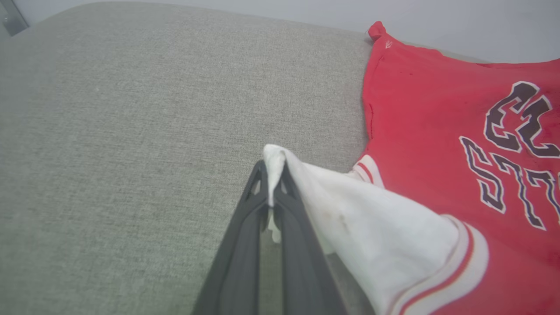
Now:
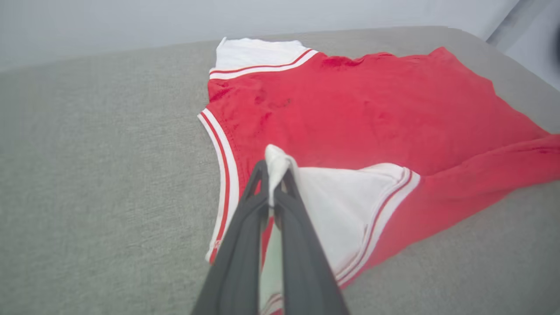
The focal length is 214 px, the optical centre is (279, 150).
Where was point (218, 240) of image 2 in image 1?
hidden
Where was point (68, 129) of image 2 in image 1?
[178, 48]
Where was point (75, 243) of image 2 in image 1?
[152, 139]
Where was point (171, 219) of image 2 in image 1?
[251, 153]
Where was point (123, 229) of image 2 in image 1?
[202, 144]
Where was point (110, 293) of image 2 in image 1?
[167, 198]
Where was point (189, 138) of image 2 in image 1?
[287, 88]
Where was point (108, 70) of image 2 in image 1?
[224, 18]
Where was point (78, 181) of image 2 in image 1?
[174, 90]
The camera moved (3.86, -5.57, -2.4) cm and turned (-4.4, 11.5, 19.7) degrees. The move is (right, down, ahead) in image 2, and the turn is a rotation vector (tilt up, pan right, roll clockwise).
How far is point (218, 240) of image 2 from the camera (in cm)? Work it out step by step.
Match in image 1: hidden, so can't triangulate
Depth by eye ≈ 16.8 cm
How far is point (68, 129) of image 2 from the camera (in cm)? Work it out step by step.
Match in image 1: (178, 48)
Lens distortion: too large to triangulate
Depth by eye ≈ 22.2 cm
